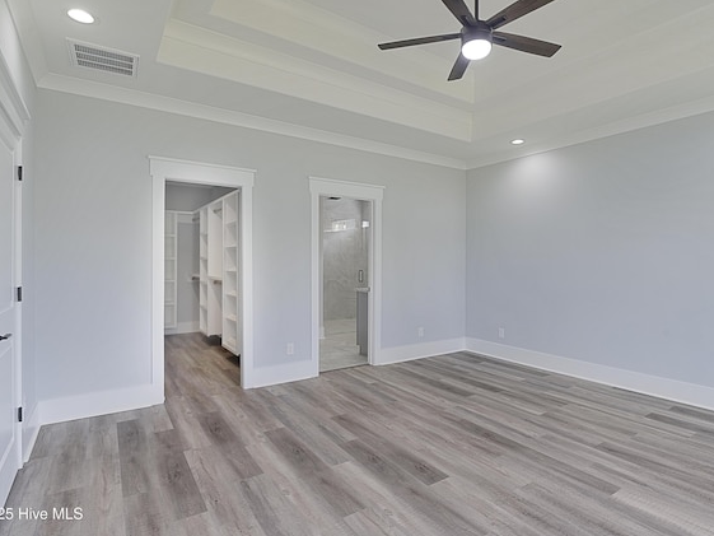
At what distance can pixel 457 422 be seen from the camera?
3.44 meters

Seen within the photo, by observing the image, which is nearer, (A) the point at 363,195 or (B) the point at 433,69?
(B) the point at 433,69

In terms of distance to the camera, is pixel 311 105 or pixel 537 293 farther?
pixel 537 293

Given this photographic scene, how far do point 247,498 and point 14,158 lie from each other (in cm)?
255

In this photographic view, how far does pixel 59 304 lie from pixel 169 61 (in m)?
2.21

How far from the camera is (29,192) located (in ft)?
10.5

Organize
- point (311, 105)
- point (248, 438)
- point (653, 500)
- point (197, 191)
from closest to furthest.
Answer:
1. point (653, 500)
2. point (248, 438)
3. point (311, 105)
4. point (197, 191)

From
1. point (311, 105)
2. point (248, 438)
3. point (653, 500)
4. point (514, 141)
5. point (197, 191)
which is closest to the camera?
point (653, 500)

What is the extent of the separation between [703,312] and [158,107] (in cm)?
551

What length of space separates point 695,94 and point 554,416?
10.4 ft

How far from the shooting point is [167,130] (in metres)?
3.95

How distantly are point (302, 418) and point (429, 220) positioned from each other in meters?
3.34

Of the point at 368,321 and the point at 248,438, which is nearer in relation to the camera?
the point at 248,438

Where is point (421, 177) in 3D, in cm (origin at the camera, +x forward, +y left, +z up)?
(569, -93, 128)

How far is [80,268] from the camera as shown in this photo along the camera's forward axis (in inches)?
142

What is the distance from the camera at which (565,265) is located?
4.85 meters

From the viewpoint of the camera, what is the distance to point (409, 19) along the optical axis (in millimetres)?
3451

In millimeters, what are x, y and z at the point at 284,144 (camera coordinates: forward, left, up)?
(4594, 808, 1389)

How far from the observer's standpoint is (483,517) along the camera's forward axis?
2.16m

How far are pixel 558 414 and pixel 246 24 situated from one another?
4245 millimetres

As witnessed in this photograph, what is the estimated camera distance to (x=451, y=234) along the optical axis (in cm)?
600

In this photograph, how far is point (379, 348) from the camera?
533cm

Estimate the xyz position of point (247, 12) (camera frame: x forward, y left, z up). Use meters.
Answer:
(3.27, 0.87, 2.04)
